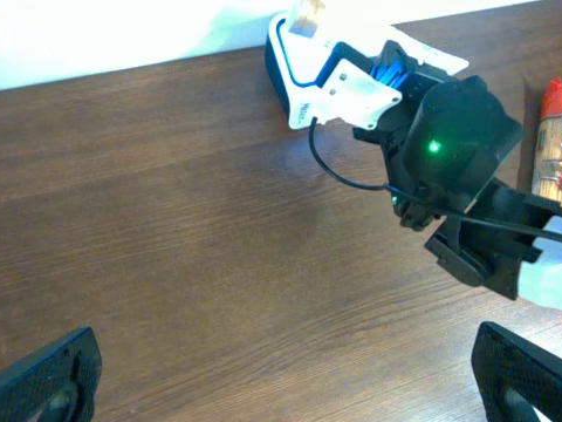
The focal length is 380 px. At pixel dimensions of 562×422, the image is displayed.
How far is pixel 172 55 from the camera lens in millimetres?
521

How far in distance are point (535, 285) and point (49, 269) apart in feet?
1.56

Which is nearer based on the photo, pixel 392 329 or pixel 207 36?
pixel 392 329

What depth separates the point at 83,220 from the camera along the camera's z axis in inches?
17.68

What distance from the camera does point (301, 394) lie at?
424mm

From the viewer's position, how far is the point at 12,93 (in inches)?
19.01

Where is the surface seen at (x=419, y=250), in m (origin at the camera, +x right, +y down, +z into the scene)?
(0.182, 0.051, 0.493)

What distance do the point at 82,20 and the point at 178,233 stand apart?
0.860ft

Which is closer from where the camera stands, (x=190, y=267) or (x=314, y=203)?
(x=190, y=267)

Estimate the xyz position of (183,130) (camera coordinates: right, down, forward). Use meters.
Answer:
(-0.127, -0.104, 0.498)

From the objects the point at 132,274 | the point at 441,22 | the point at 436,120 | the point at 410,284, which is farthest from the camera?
the point at 441,22

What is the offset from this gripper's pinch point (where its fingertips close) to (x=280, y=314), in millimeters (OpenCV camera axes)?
(-2, 88, 351)

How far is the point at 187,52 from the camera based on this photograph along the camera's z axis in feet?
1.71

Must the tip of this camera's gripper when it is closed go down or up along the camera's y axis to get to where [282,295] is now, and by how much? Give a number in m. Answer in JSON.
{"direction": "down", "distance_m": 0.067}

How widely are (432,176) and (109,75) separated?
0.43 metres

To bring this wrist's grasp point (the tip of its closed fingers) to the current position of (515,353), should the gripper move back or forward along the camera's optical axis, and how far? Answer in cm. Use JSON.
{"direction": "back", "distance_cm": 1.9}

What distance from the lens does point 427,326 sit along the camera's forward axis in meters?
0.47

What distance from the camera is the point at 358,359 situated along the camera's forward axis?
443mm

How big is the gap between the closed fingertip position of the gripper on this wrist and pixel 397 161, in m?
0.29

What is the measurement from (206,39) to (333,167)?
0.24 metres

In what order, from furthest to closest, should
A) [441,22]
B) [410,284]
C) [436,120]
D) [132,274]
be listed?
[441,22] > [410,284] > [132,274] > [436,120]

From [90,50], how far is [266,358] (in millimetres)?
426

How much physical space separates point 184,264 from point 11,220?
0.664 feet

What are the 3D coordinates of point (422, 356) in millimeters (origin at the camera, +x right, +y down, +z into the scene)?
(171, 176, 453)

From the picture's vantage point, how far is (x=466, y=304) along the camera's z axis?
1.575ft

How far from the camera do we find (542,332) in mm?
483
